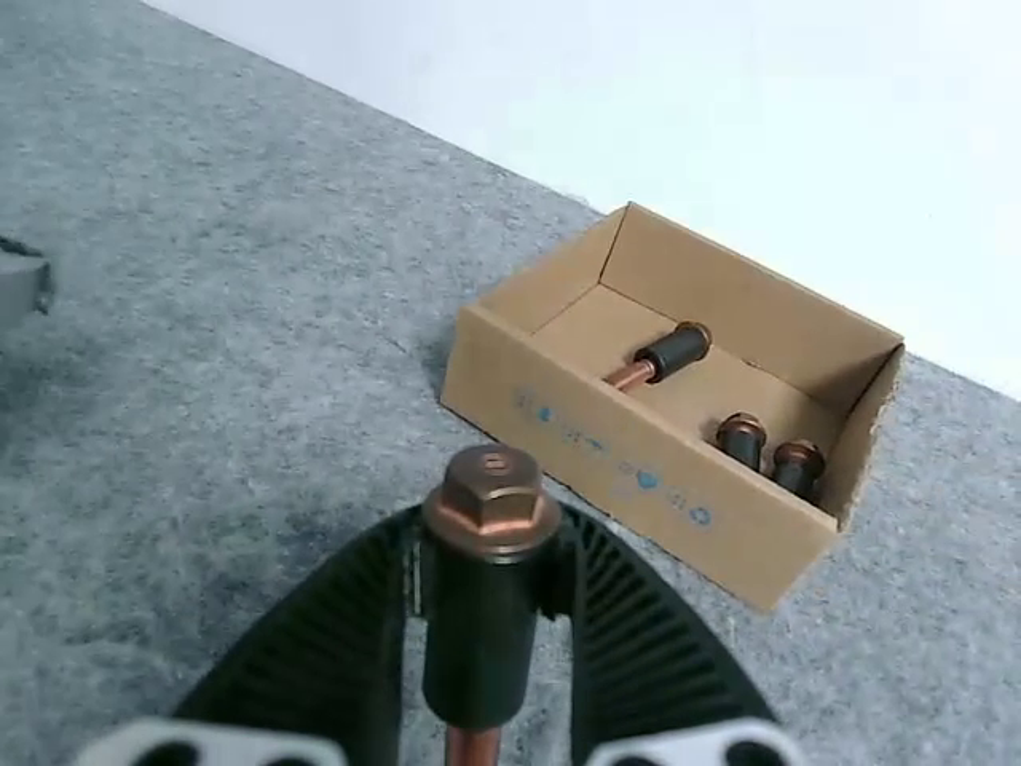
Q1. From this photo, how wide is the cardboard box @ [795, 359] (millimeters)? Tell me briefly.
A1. It's about 153 millimeters across.

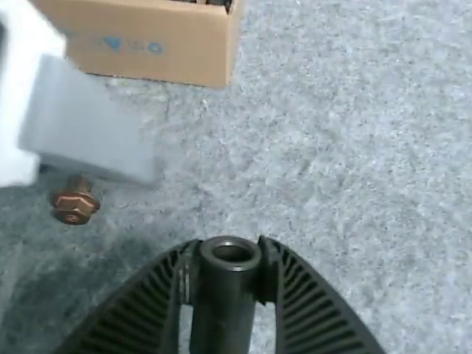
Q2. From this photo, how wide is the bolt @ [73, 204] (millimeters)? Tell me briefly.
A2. It's about 19 millimeters across.

